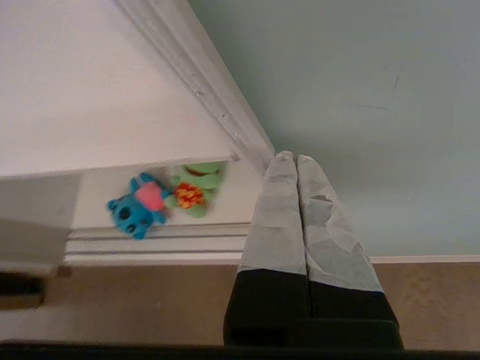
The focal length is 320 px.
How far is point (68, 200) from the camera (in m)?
0.99
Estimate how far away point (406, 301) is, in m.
0.80
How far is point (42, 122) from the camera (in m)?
0.49
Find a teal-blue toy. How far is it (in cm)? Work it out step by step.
Position in the image: (136, 209)
Opposite edges: (119, 229), (163, 185)
Span in pixels = √((163 - 119)² + (229 - 185)²) = 62 px
True span ≈ 16.5 cm
Distance = focal length × true span / span in pixels = 320 × 16.5 / 62 = 85.2 cm
